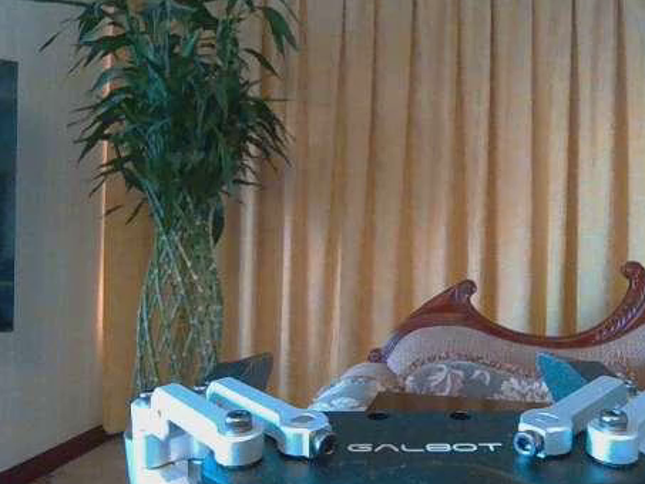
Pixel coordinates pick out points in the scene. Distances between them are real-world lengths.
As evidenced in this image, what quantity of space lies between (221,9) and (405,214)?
124.0 cm

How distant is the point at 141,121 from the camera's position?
1.939 metres

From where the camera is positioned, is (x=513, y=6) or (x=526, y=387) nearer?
(x=526, y=387)

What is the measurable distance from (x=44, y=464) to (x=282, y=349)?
3.679 feet

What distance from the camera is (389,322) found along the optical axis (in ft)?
8.388

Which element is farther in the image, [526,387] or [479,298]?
[479,298]

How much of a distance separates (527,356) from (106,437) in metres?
2.149

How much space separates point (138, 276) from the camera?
2.833 m

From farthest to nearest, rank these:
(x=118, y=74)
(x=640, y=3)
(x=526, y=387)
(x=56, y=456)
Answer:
(x=56, y=456), (x=640, y=3), (x=118, y=74), (x=526, y=387)

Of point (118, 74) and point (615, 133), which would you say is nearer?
point (118, 74)

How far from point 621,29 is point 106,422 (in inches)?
120.61

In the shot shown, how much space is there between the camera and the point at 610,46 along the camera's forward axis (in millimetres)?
2298

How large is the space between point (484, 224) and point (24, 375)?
2.070m

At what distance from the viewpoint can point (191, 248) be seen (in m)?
2.106

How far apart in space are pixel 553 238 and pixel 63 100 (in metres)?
2.266

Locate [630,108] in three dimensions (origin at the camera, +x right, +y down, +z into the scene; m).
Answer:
(1.323, -0.574, 2.278)

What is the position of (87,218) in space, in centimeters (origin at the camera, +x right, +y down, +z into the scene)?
(-112.9, -11.5, 282.5)

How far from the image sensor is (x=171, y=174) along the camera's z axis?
2019 mm

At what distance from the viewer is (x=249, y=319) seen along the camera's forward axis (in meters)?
2.748

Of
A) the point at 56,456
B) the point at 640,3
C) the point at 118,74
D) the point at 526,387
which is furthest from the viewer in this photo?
the point at 56,456

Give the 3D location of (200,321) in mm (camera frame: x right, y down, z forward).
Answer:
(-450, 293, 2144)

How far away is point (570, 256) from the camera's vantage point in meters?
2.369

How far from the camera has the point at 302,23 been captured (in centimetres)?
269.4
